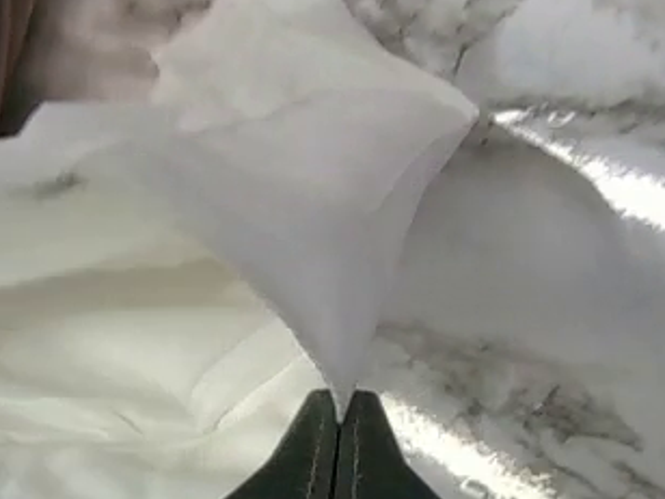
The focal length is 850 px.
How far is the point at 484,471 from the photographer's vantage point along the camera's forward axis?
33.0cm

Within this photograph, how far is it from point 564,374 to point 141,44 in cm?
28.1

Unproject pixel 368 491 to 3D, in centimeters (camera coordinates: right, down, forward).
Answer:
(0.4, 2.8, 9.5)

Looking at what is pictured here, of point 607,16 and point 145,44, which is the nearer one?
point 607,16

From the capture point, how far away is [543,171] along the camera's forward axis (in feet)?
1.087

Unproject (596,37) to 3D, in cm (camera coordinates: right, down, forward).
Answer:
(10.2, -8.1, 32.6)

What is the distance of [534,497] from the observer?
318mm

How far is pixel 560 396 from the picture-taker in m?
0.318

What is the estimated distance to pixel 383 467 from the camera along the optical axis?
0.103m

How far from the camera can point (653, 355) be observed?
0.986 ft

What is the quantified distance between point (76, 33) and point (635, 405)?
1.176 ft

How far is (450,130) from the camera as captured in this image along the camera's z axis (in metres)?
0.334

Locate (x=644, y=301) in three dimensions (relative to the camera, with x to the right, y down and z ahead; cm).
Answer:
(11.5, 1.9, 30.5)

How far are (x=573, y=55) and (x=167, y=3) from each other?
0.222 m

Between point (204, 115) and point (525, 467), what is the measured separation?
22.8cm

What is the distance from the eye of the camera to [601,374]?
1.017 ft

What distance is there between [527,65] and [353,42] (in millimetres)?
83

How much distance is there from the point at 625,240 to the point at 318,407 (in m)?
0.213

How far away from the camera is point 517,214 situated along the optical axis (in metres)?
0.335
